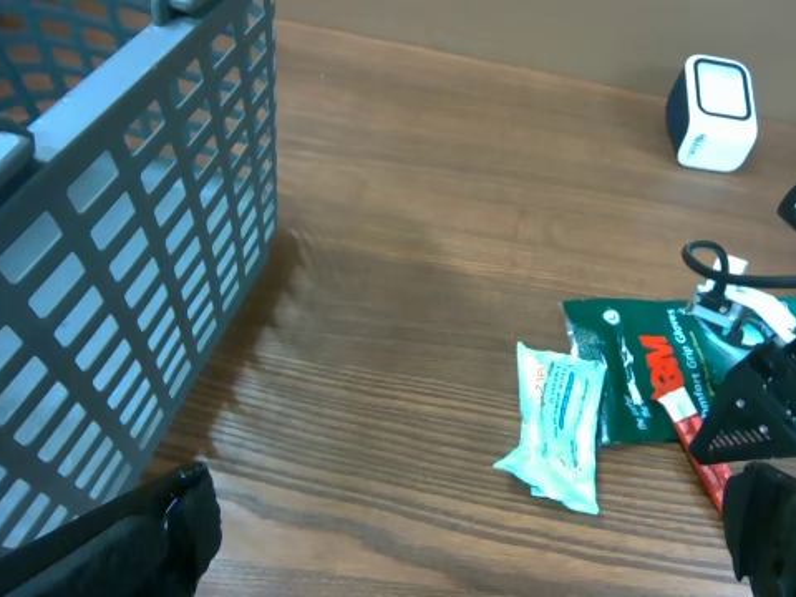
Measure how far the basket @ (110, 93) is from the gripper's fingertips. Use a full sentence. The distance separating the basket @ (110, 93) from the fingertips is 217 mm.
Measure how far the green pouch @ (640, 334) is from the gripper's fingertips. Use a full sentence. The distance separating the green pouch @ (640, 334) from the fingertips is 423 mm.
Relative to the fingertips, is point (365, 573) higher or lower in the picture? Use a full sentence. In the picture, point (365, 573) appears lower than the fingertips.
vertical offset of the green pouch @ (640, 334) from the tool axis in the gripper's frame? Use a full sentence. The up/down move of the end effector in its own frame that lines it up with the green pouch @ (640, 334) is 172 mm down.
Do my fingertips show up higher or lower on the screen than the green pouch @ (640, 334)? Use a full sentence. The fingertips are lower in the picture.
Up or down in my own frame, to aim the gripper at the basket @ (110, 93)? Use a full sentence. In the gripper's own frame, pointing straight at the basket @ (110, 93) requires the gripper to move up.
